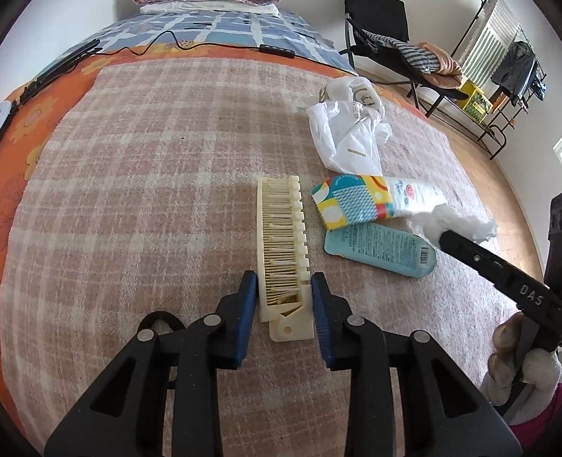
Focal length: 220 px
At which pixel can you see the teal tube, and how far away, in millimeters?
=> (383, 248), 155 millimetres
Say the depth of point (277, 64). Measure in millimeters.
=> 260 millimetres
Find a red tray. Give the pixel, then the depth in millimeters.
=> not in view
